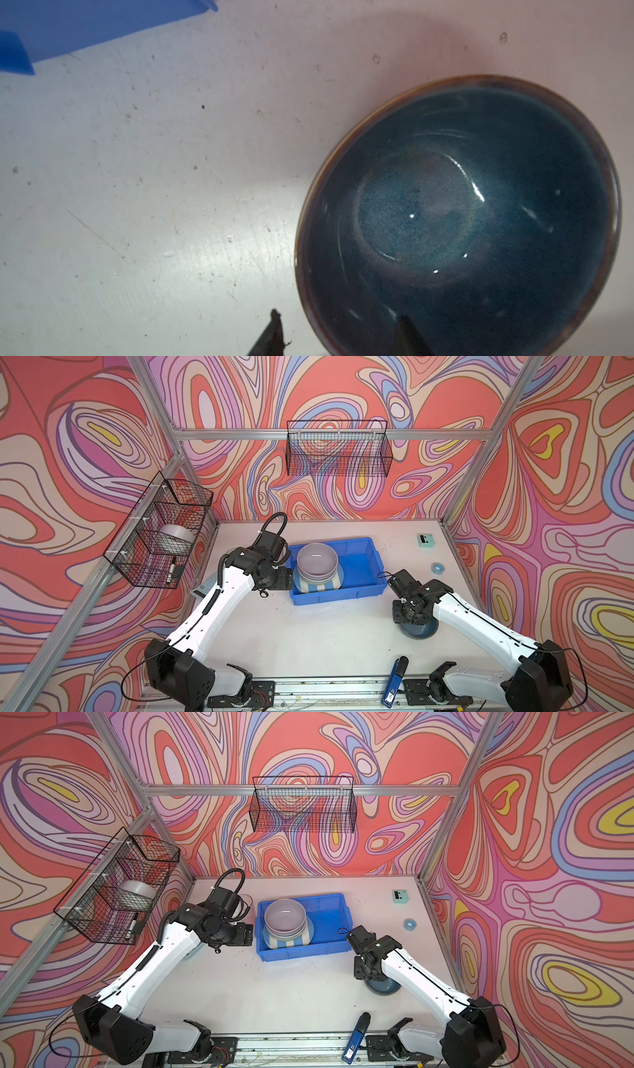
the dark blue bowl seen at (460,223) offset from gripper (L/R) (inches)	right by 3.2
fingertip plane to the dark blue bowl seen at (460,223) (inches)	3.3
